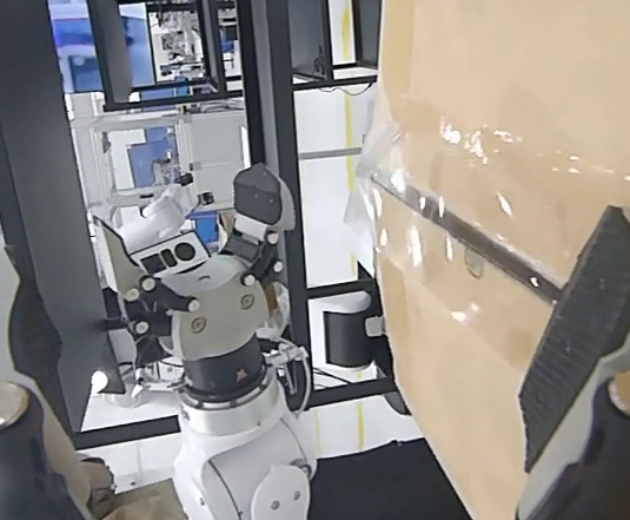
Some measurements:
Range to the point at x=27, y=248? Measure in centimetres.
Answer:
Looks like 67 centimeters.
If you measured from the camera, how much farther would the point at x=290, y=222 be than the point at x=543, y=147? Measure in centimetres.
Answer:
27 centimeters behind.
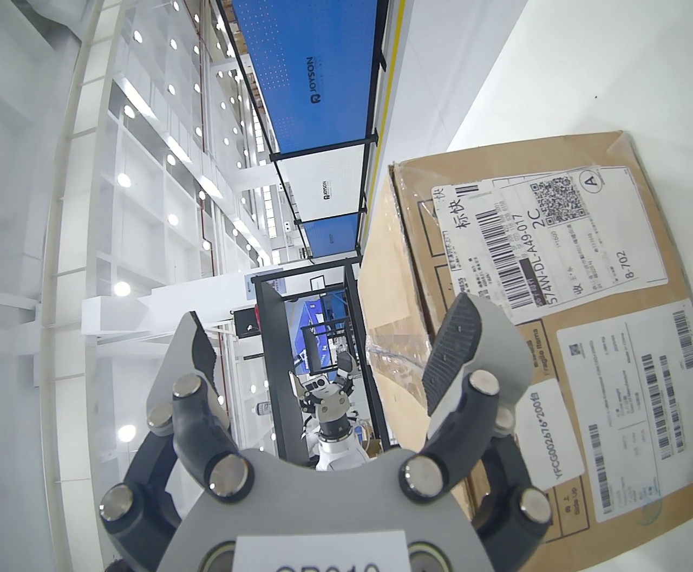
Range to the point at x=456, y=189? Measure in centimetres.
Answer:
Looks like 14 centimeters.
